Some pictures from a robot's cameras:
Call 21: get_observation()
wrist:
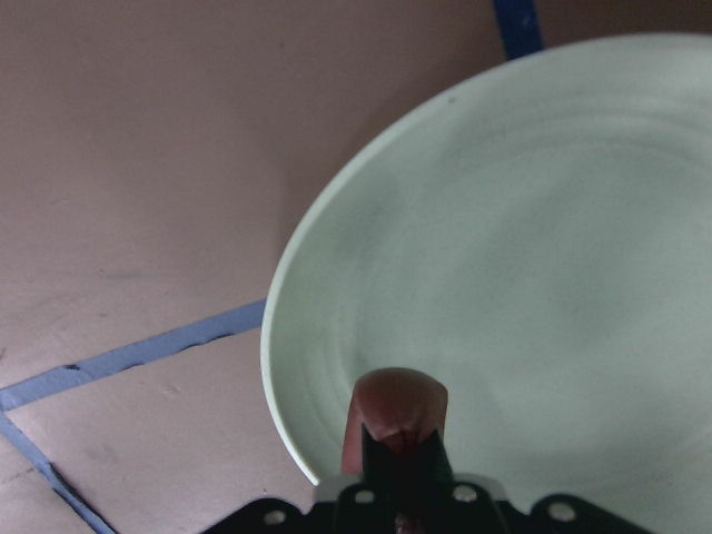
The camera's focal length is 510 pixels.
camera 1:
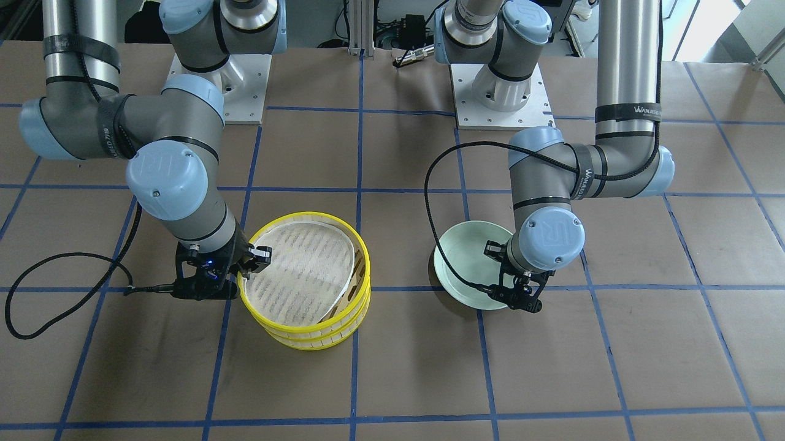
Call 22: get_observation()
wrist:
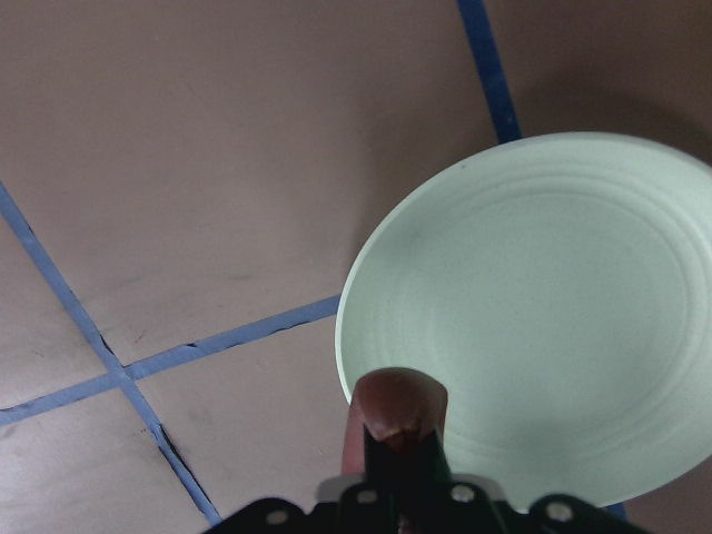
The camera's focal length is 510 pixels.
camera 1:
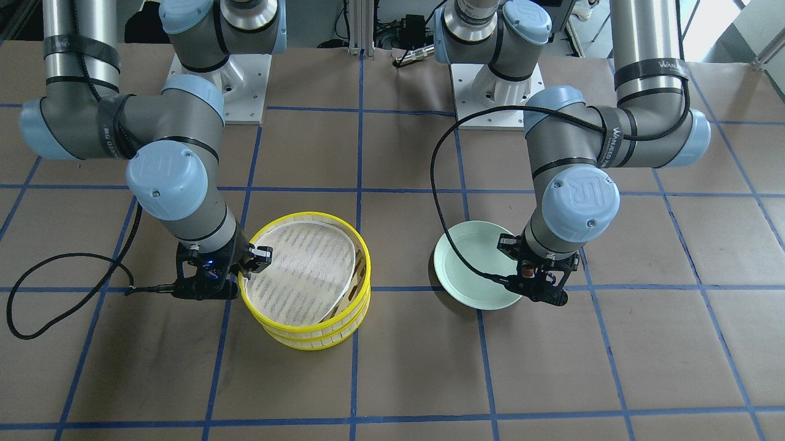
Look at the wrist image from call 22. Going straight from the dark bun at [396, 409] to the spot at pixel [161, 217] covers 16.6 centimetres.
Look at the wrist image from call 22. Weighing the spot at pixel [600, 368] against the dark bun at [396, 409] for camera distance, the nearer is the dark bun at [396, 409].
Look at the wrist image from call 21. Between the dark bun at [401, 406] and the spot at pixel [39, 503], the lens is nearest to the dark bun at [401, 406].
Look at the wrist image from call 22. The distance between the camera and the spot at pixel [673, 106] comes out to 21.4 centimetres.
